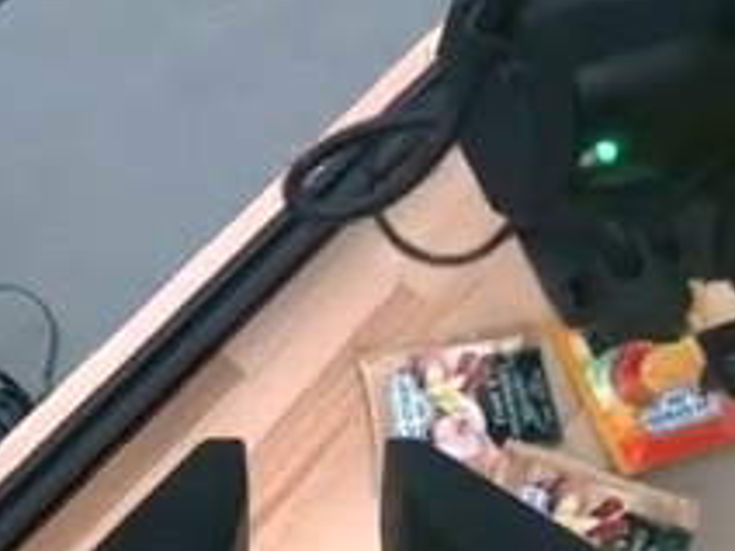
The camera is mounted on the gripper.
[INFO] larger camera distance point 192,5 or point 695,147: Point 192,5
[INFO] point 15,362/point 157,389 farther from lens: Point 15,362
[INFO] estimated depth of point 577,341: 49.0 cm
